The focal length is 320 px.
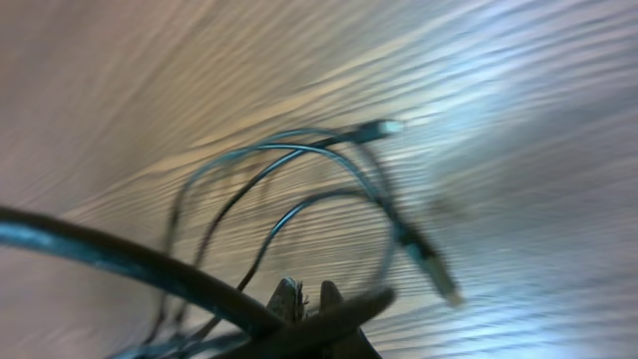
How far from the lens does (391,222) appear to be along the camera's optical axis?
219 mm

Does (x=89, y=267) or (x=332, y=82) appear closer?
(x=332, y=82)

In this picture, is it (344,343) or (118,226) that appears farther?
(118,226)

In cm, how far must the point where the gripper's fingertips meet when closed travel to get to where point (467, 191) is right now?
13.6

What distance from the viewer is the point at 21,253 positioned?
0.522 m

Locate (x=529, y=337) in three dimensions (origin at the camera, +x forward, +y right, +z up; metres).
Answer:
(0.190, 0.127, -0.095)

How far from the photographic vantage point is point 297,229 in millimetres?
256

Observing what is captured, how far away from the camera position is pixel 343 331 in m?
0.064

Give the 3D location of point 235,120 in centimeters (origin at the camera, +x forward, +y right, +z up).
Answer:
(26.7, -6.6, 4.8)

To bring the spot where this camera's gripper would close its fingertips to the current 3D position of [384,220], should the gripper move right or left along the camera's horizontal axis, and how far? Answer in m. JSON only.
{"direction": "right", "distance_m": 0.047}

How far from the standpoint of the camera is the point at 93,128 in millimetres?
368

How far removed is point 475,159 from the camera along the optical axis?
0.618ft

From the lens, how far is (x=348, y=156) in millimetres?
226

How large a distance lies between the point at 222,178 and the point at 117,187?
0.165m

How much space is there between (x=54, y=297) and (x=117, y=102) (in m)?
0.357

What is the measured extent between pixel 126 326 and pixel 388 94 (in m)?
0.422

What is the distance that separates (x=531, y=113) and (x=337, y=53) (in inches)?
4.78

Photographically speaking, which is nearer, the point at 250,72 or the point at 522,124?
the point at 522,124

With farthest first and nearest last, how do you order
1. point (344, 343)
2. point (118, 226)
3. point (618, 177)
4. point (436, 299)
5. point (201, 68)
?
point (118, 226) > point (201, 68) > point (436, 299) > point (618, 177) > point (344, 343)

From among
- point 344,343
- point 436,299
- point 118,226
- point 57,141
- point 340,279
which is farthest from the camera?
point 57,141

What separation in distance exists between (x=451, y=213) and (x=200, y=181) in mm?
215

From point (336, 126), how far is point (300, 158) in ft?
0.124

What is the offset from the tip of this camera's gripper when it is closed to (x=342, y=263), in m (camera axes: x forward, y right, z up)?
(0.147, 0.020, -0.029)

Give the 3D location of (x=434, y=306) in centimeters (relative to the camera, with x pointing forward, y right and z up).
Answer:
(21.4, 7.9, -8.6)

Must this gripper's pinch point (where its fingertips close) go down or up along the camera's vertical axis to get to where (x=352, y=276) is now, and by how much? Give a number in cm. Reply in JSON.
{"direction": "down", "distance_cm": 3.8}

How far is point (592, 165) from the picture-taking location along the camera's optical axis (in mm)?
163

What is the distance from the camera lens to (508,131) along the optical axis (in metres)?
0.178
